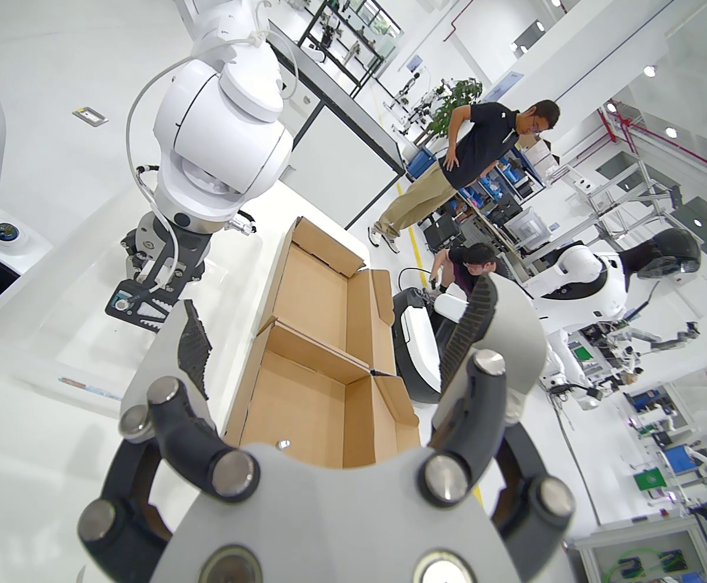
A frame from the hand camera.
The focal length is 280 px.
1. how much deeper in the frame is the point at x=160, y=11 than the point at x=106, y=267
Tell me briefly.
2.20 m more distance.
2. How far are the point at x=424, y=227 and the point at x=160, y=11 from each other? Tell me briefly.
I get 4.02 m.
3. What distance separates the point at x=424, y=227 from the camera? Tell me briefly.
Looks like 4.39 m.
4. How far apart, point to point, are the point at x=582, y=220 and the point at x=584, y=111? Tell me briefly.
I get 1.70 m.
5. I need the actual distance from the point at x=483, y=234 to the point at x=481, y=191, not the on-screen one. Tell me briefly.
They're about 0.66 m apart.
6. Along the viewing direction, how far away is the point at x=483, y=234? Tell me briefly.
Depth: 4.51 m.
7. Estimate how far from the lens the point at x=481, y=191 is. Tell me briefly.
Approximately 4.39 m.
